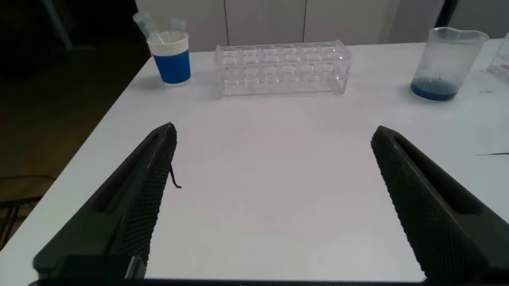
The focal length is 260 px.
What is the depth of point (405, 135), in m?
0.379
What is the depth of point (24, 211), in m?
1.074
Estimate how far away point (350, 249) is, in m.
0.254
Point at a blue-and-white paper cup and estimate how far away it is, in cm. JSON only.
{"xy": [170, 52], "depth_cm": 47.6}
